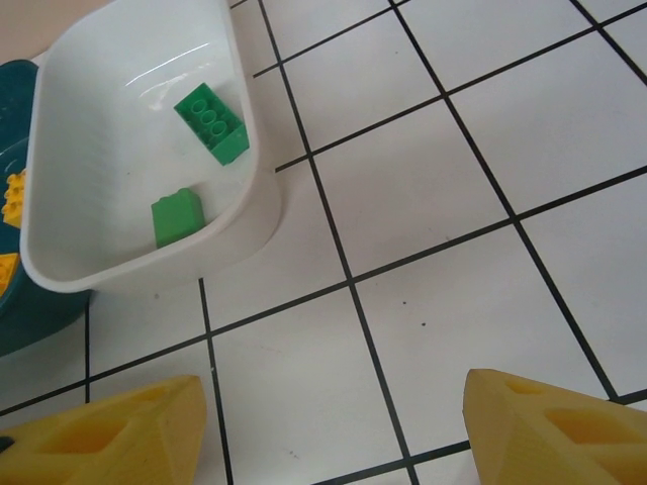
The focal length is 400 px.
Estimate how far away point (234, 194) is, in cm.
28.9
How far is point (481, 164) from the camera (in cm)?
24.1
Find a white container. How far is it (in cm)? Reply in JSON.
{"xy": [111, 146], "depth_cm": 34.1}
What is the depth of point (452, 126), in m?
0.26
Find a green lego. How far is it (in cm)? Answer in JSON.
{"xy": [218, 128], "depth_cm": 29.4}
